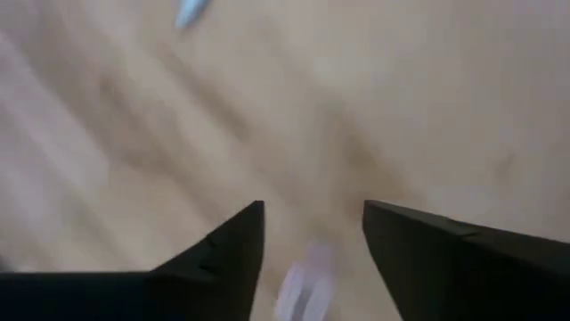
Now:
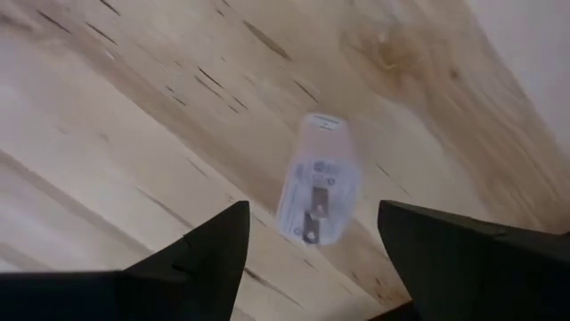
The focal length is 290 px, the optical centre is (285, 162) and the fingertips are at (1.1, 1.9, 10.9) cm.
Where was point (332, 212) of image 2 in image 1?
[314, 308]
